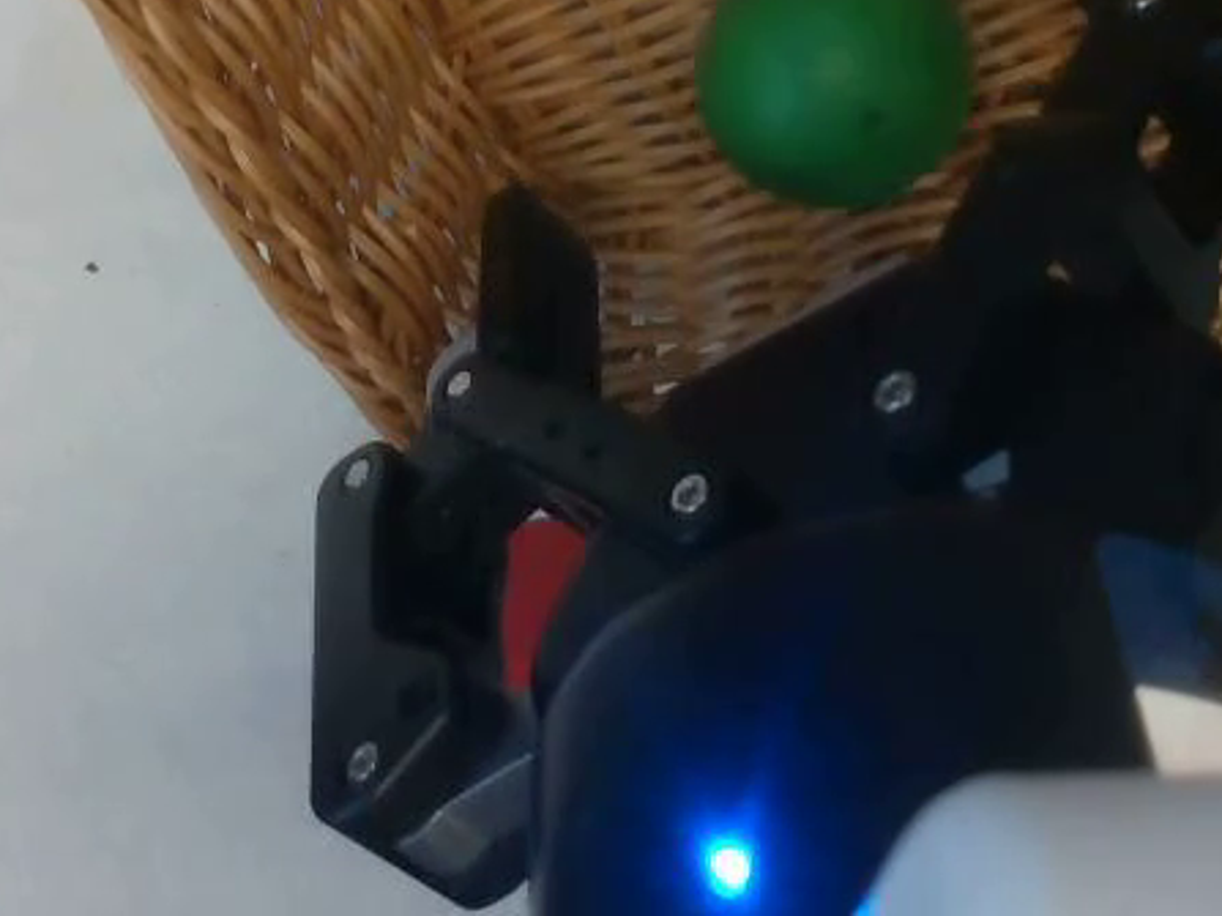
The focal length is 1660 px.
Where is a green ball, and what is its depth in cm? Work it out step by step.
Location: (837, 66)
Edges: (701, 54), (969, 92)
Size in pixels = sqrt((969 - 701)^2 + (92 - 54)^2) = 271 px
Real size ≈ 4.3 cm
Depth = focal length * real size / size in pixels = 1660 * 4.3 / 271 = 26.3 cm
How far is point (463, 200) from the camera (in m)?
0.306
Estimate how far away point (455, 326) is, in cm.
30.3
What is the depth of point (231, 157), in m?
0.267
